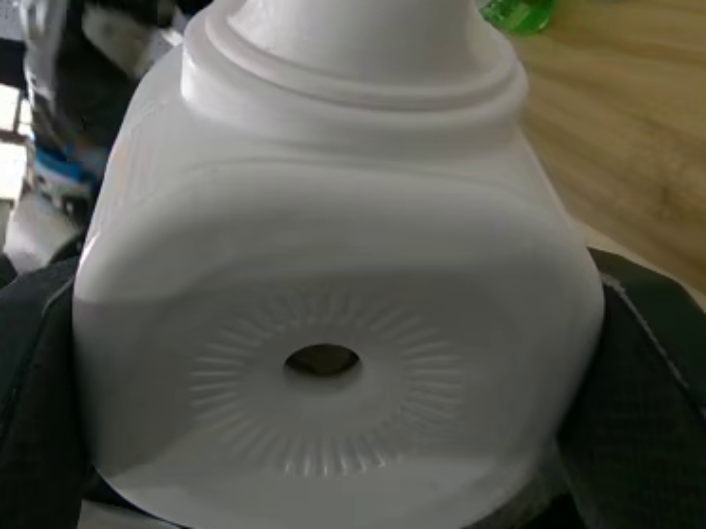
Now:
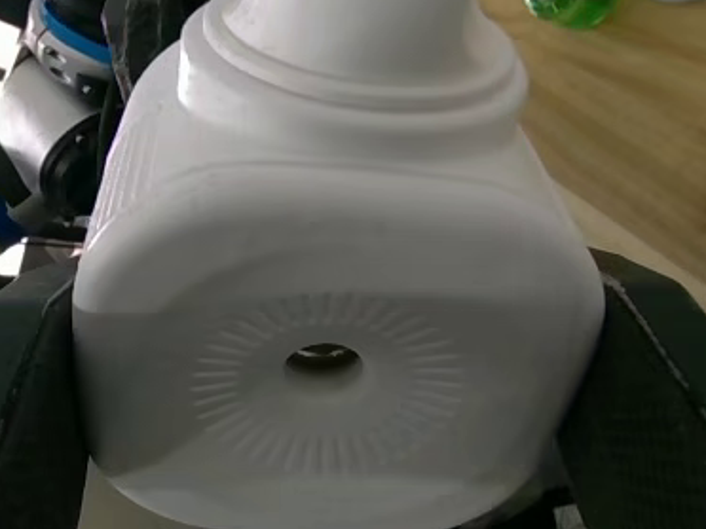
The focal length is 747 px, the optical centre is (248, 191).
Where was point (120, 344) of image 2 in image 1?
on the gripper
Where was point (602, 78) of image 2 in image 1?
[552, 80]
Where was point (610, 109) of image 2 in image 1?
[562, 109]
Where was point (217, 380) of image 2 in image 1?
on the gripper
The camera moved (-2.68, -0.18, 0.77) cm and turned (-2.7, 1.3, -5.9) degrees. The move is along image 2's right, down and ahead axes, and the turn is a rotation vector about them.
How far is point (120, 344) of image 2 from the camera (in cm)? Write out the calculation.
Match in image 1: it moves with the camera, so can't triangulate
Estimated depth ≈ 7.8 cm
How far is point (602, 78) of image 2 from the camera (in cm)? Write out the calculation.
Match in image 1: (552, 80)
Lens distortion: small
Without the rotation = (552, 80) rotated by (2.7, -1.3, 5.9) degrees = (546, 76)
Parallax in x = 546 - 602 = -56 px
Pixels from centre = 546 - 248 = 298 px
Depth = (focal length * move right - pixels from centre * move ahead) / parallax = (747 * (-2.68) - 298 * 0.77) / (-56) = (-2001.96 - 229.46) / (-56) = -2231.42 / (-56) = 39.8 cm
